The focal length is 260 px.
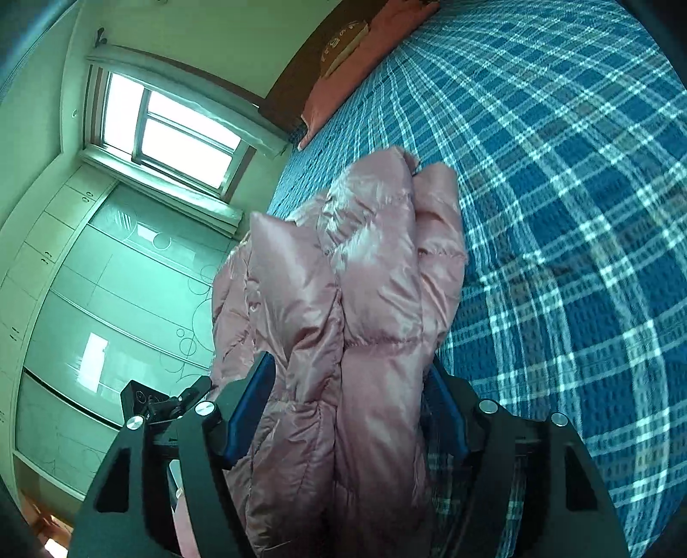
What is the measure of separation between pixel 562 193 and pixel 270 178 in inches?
85.29

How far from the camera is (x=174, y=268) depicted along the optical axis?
1.962 meters

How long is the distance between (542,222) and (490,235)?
35mm

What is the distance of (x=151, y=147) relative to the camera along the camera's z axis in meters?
1.713

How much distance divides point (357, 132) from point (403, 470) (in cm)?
56.1

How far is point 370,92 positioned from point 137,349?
215.4 cm

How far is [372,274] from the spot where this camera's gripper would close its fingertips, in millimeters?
47

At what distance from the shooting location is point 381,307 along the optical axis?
0.350 feet

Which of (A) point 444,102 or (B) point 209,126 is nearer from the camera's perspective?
(A) point 444,102

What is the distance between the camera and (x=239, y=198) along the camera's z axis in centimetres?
214.0

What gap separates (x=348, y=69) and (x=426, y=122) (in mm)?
989

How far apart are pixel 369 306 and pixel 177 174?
9.028 ft

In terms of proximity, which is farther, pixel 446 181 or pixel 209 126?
pixel 209 126

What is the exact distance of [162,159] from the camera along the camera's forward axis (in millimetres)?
1854

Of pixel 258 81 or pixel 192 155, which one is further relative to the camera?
pixel 192 155

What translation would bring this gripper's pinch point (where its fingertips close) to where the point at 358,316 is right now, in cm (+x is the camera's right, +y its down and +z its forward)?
(0.4, -2.5, -1.8)

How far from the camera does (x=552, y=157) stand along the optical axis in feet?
0.355

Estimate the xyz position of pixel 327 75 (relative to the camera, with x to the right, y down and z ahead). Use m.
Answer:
(-0.093, -1.030, 0.948)

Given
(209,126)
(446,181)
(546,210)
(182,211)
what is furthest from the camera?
(182,211)

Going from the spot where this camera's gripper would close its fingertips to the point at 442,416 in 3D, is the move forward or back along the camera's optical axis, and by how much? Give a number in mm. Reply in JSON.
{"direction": "back", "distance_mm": 49}

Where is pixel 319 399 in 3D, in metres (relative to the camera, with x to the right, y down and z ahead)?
(-0.012, 0.048, 0.108)

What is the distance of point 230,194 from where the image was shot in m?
2.109

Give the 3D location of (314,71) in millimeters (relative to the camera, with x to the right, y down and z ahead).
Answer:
(-194, -1299, 1149)

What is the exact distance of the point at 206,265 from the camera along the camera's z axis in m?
2.195

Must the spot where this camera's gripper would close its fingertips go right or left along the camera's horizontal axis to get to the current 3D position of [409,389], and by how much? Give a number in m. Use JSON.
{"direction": "right", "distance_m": 0.023}

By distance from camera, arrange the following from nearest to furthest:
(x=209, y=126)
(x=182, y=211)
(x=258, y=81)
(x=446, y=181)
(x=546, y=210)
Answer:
(x=546, y=210)
(x=446, y=181)
(x=258, y=81)
(x=209, y=126)
(x=182, y=211)

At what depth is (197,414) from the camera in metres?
0.068
